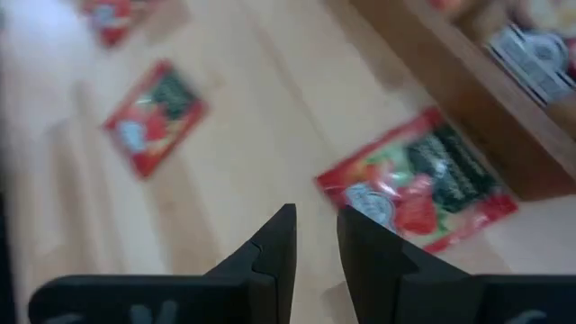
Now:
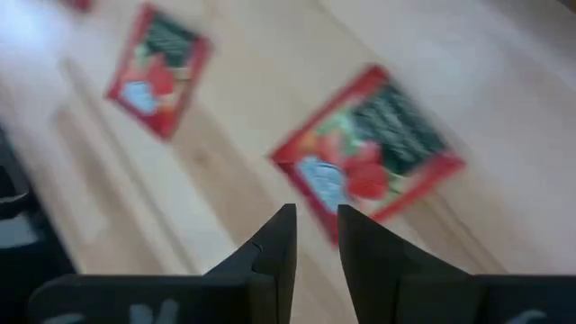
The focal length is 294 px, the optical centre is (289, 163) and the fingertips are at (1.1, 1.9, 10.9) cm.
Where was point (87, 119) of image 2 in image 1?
[79, 141]
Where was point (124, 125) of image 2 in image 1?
[109, 156]
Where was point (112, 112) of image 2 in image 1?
[103, 142]
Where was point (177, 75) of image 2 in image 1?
[171, 126]
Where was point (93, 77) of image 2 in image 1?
[97, 107]
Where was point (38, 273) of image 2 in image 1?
out of view
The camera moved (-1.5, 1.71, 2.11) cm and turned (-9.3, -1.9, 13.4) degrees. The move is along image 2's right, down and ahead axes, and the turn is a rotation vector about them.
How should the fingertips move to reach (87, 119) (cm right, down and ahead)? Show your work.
In image 1: (79, 141)
Lens distortion: small
Corrected for the turn = (79, 141) rotated by (9.3, 1.9, -13.4) degrees = (86, 142)
Disparity in y = 142 - 119 = 23 px
Pixels from centre = 142 - 163 = -21 px
Depth = (focal length × move down - pixels from centre × move ahead) / disparity = (294 × 1.71 - (-21) × 2.11) / 23 = (502.74 - (-44.31)) / 23 = 547.05 / 23 = 23.8 cm
Right of the camera ≈ -16.5 cm
Down from the camera ≈ -3.7 cm
From the fingertips = (right, down, depth) - fingertips = (-16.5, -3.7, 23.8) - (1.1, 1.9, 10.9) = (-17.6, -5.6, 12.9) cm
Between the fingers? no
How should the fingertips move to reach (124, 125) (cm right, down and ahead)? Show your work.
In image 1: (109, 156)
Lens distortion: small
Corrected for the turn = (109, 156) rotated by (9.3, 1.9, -13.4) degrees = (119, 149)
Disparity in y = 149 - 125 = 24 px
Pixels from centre = 149 - 163 = -14 px
Depth = (focal length × move down - pixels from centre × move ahead) / disparity = (294 × 1.71 - (-14) × 2.11) / 24 = (502.74 - (-29.54)) / 24 = 532.28 / 24 = 22.2 cm
Right of the camera = (x - centre x) × depth / focal length = (124 - 289) × 22.2 / 294 = -12.5 cm
Down from the camera = (y - centre y) × depth / focal length = (125 - 163) × 22.2 / 294 = -2.9 cm
From the fingertips = (right, down, depth) - fingertips = (-12.5, -2.9, 22.2) - (1.1, 1.9, 10.9) = (-13.6, -4.8, 11.3) cm
Between the fingers? no
